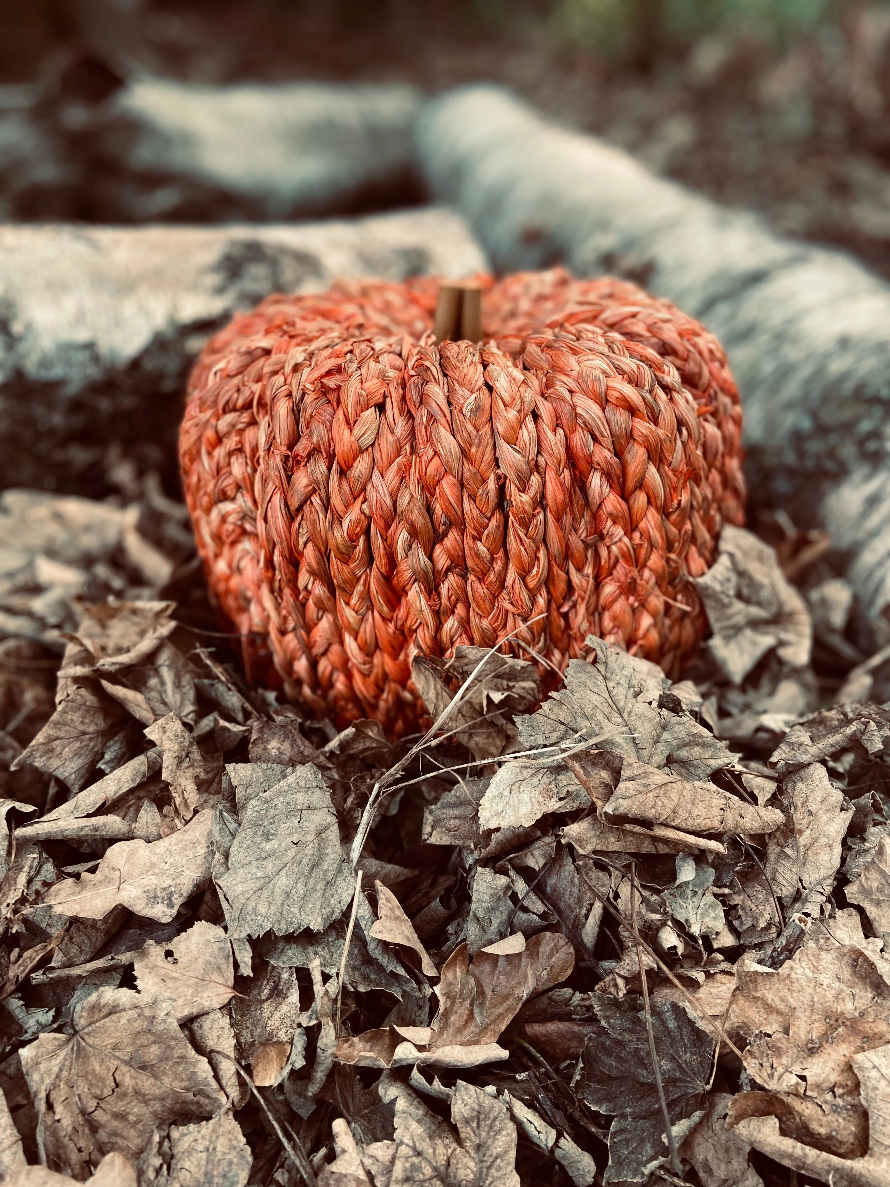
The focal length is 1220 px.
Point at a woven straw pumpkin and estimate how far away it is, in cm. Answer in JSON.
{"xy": [461, 478], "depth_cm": 43.6}
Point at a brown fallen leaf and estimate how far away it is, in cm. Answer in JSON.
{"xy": [470, 1006], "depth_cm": 40.6}
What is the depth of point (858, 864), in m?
0.419
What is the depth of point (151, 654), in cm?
49.1
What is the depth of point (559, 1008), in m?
0.409
